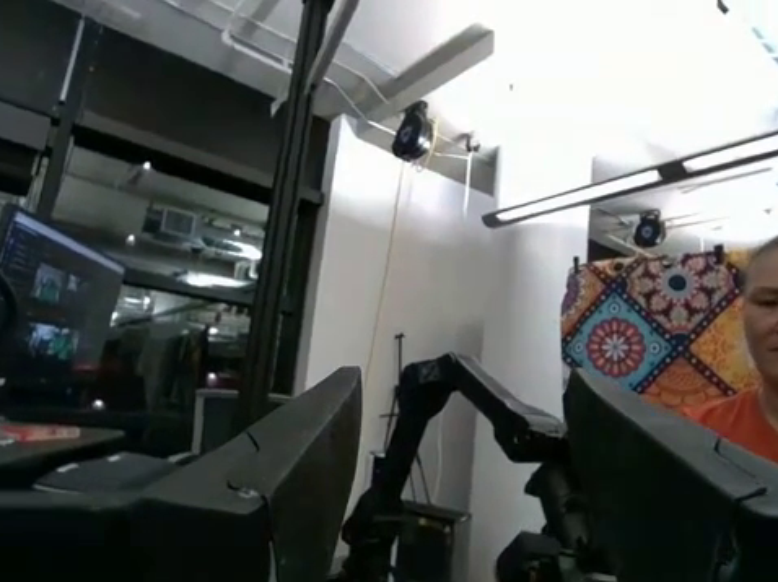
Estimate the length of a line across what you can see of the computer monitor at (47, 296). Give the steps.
Real span ≈ 36.9 cm
Edges: (23, 384), (64, 235)
Apparent span = √((64 - 23)² + (384 - 235)²) = 155 px
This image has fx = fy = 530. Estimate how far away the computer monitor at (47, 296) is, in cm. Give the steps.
Depth = focal length · real span / apparent span = 530 · 36.9 / 155 = 126.2 cm
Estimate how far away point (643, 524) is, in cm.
7.7
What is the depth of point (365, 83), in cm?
370.6
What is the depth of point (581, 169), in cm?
357.3
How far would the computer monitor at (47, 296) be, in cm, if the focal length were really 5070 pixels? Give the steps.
Depth = focal length · real span / apparent span = 5070 · 36.9 / 155 = 1207.0 cm
